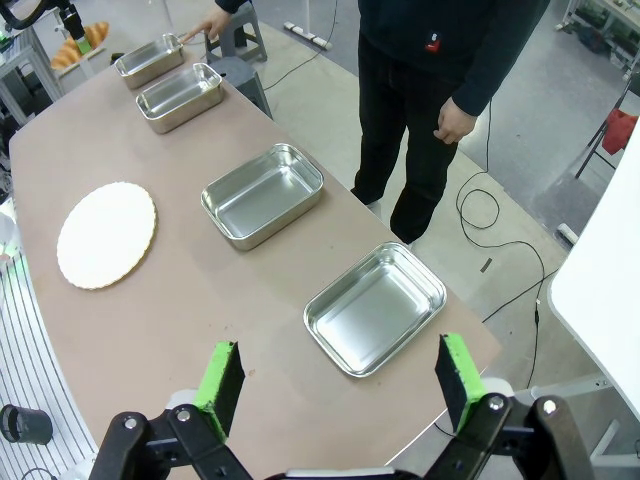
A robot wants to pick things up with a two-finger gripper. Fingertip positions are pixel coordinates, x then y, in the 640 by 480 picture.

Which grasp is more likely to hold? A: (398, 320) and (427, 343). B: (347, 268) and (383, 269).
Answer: A

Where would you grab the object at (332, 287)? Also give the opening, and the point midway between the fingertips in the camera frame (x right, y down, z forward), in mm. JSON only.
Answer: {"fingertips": [[316, 281], [363, 299]], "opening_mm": 73, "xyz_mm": [28, 63, 525]}

